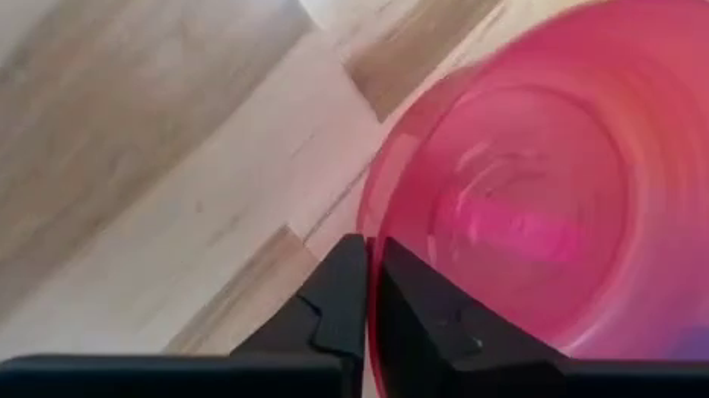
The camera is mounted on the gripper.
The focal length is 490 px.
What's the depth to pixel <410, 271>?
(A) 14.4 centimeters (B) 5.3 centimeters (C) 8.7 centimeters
(C)
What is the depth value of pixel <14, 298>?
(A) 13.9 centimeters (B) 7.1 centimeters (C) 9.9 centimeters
(C)
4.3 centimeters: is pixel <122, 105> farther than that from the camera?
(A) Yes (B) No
(A)
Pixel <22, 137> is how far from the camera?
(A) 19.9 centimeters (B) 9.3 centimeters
(B)
